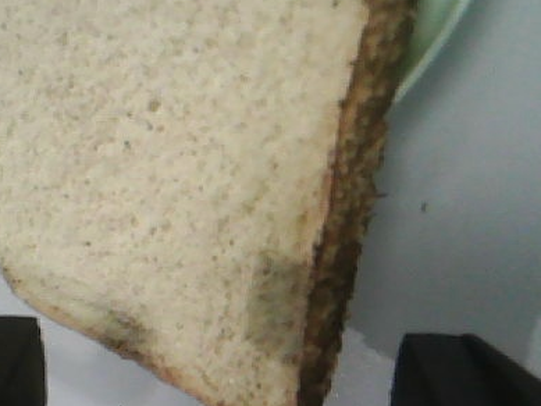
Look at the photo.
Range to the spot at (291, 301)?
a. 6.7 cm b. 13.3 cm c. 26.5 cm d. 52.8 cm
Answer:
b
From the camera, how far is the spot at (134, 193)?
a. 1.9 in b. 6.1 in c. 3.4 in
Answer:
b
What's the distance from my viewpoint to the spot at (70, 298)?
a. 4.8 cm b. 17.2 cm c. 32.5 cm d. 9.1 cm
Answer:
b
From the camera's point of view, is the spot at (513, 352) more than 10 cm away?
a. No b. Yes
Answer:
b
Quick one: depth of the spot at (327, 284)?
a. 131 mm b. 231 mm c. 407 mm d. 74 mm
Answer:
a
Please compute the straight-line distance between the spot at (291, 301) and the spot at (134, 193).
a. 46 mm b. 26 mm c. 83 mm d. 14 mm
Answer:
a
